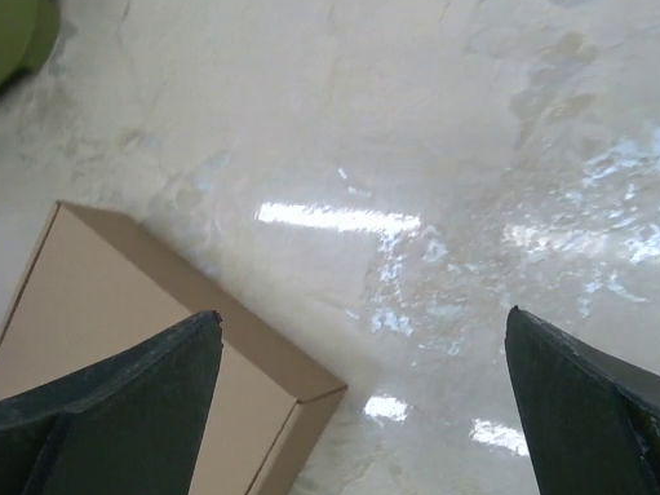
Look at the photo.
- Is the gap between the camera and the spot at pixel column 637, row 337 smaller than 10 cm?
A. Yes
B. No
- B.
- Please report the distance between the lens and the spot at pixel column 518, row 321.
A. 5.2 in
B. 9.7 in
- A.
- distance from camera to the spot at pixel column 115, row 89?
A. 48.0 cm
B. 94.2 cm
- A.
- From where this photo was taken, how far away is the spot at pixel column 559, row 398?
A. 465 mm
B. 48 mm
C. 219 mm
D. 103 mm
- D.
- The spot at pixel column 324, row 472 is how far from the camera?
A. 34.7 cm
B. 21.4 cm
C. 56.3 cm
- A.
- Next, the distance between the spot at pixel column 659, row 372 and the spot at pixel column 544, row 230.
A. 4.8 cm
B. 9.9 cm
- B.
